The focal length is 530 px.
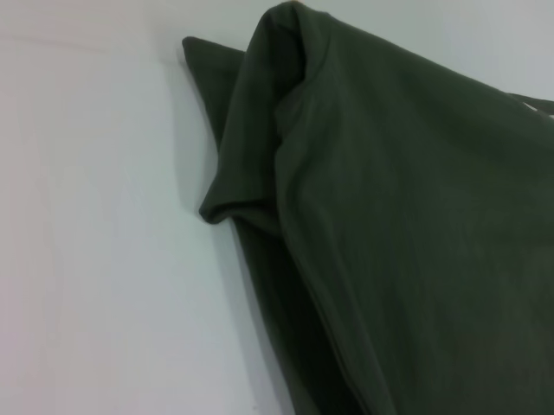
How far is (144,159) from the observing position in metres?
0.242

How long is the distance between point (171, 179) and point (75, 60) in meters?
0.080

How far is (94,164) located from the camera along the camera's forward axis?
0.755ft

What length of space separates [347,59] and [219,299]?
0.157 meters

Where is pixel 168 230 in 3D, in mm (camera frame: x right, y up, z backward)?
(-44, -8, -225)

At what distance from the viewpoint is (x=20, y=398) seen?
16.8cm

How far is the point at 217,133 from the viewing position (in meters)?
0.266

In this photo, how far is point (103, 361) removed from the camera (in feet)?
0.605

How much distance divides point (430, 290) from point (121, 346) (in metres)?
0.146

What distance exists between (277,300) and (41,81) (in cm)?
14.7

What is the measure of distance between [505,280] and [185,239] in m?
0.159

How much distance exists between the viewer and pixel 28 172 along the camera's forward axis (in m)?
0.216

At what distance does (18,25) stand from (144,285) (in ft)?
0.494

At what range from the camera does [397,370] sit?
22.7 centimetres

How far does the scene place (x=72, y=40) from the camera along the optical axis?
0.877 ft

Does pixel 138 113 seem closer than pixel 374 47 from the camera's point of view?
Yes

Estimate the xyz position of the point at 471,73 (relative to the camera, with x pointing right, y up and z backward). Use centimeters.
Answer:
(15.3, 10.6, -40.8)

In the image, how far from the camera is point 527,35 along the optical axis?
0.491m

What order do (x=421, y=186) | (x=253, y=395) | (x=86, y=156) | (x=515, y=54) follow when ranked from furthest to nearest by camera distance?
(x=515, y=54), (x=421, y=186), (x=86, y=156), (x=253, y=395)

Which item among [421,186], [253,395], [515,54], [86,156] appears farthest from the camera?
[515,54]

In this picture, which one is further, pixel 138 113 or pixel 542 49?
pixel 542 49

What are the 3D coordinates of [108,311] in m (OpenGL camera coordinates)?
(-0.060, -0.037, -0.195)
